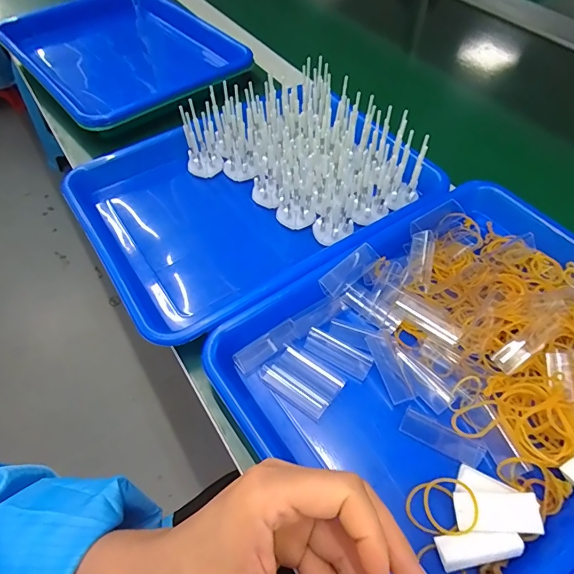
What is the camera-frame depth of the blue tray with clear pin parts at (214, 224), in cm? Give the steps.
Edges: (140, 332), (310, 231)
Actual span parallel to the image plane ~ 19.9 cm
Apparent span = sqrt((310 - 140)**2 + (332 - 231)**2) = 198 px
Focal length ~ 410 px
Distance from the camera = focal length * actual span / apparent span = 410 * 19.9 / 198 = 41.2 cm
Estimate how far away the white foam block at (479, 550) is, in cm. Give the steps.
Edges: (439, 555), (520, 536)
Actual span parallel to the image plane ~ 4.9 cm
Apparent span = sqrt((520 - 439)**2 + (555 - 536)**2) = 83 px
Distance from the camera = focal length * actual span / apparent span = 410 * 4.9 / 83 = 24.2 cm
